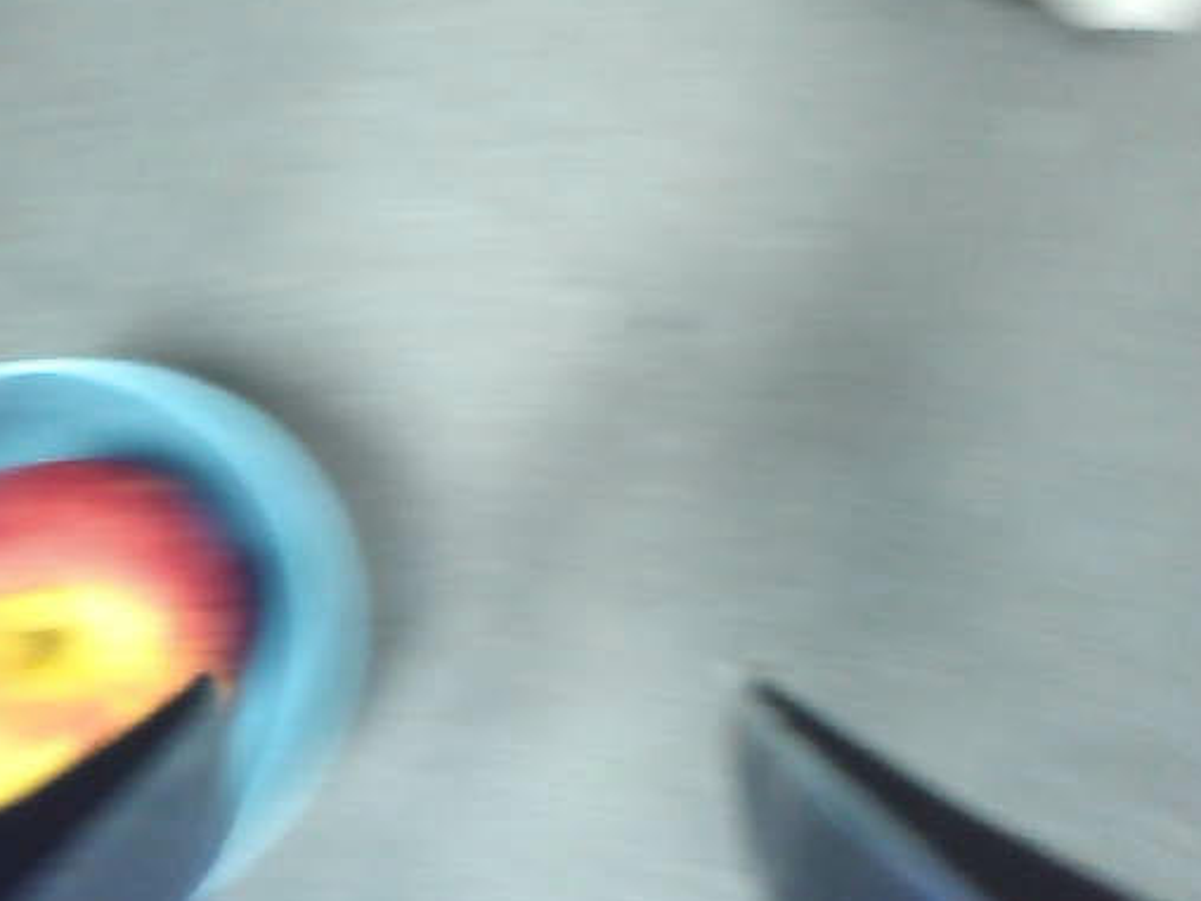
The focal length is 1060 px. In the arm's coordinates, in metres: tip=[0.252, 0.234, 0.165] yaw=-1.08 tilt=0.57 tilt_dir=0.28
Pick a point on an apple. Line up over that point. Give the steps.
Apple: pixel (39, 632)
Going straight down, the gripper lands at: (408, 696)
Gap right in the image ~ -0.079 m
Gap up in the image ~ 0.012 m
Image right, in the arm's axes = (cos(yaw), sin(yaw)) = (cos(-1.08), sin(-1.08)) = (0.471, -0.882)
Image up, in the arm's axes = (-sin(yaw), cos(yaw)) = (0.882, 0.471)
Move = gap right * image right + gap up * image up = -0.079 * (0.471, -0.882) + 0.012 * (0.882, 0.471) = (-0.027, 0.075) m
Target = tip + move = (0.252, 0.234) + (-0.027, 0.075) = (0.225, 0.309) m
Length of the move = sqrt((-0.027)**2 + 0.075**2) = 0.080 m
Lined up to begin with (within 0.02 m)? 0.080 >= 0.02, so no
